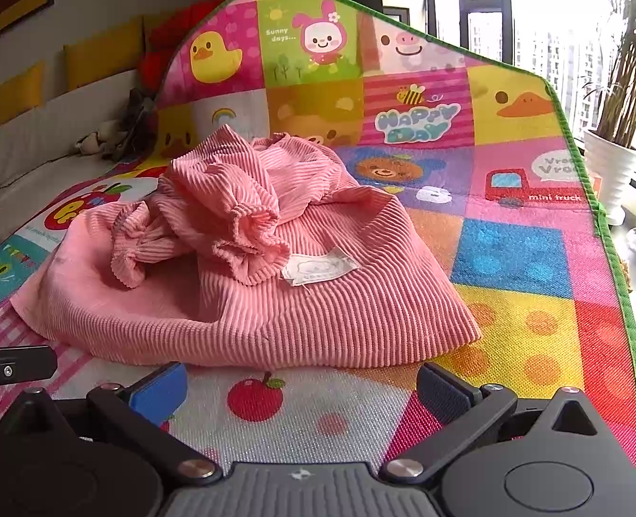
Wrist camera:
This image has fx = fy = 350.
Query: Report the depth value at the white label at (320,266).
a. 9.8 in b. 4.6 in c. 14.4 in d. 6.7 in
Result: a
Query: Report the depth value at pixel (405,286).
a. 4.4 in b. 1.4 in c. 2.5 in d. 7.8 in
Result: d
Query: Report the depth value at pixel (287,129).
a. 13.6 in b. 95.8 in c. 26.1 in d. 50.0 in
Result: c
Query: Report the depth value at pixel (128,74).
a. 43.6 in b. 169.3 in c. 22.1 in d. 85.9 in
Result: a
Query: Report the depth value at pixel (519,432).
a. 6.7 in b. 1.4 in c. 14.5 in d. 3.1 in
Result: d
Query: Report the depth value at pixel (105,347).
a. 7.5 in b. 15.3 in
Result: a
